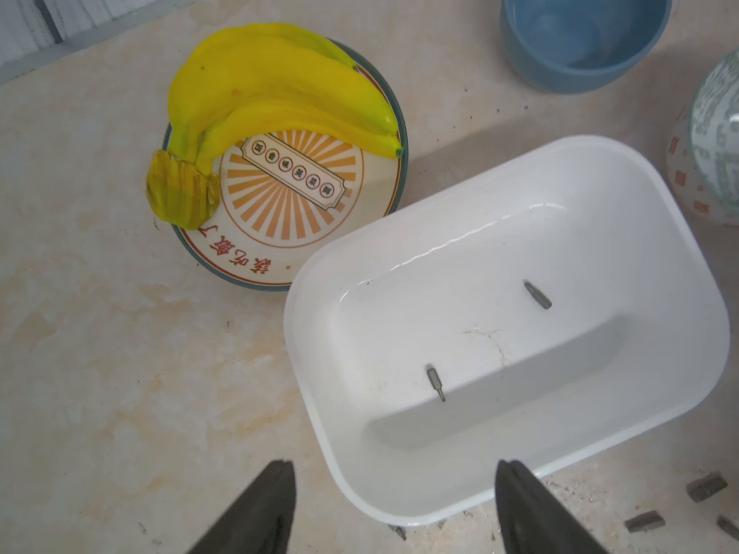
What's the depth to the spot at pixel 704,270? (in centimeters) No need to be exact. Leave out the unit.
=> 16
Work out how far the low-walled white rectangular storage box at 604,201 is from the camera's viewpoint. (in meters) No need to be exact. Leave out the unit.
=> 0.19
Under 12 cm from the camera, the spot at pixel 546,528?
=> yes
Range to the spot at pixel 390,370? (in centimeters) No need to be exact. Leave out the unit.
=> 24
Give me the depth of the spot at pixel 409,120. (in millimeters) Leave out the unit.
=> 263
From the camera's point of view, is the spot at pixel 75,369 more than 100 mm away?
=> yes
